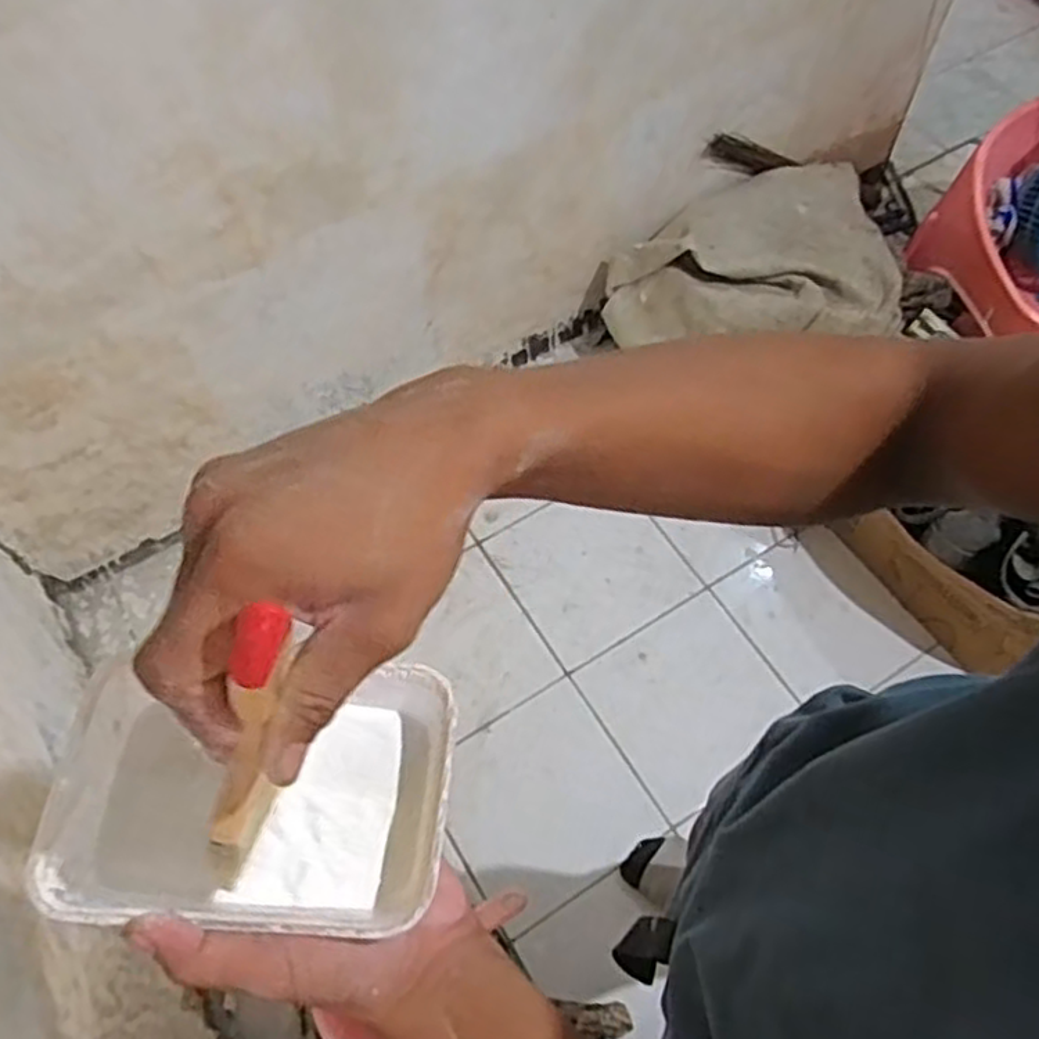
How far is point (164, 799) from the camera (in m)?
0.382
